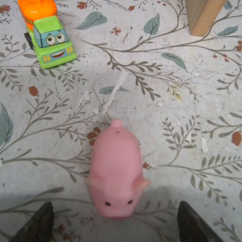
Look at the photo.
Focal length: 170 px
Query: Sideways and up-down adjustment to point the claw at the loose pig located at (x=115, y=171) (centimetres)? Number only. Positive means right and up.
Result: [0.1, 2.6]
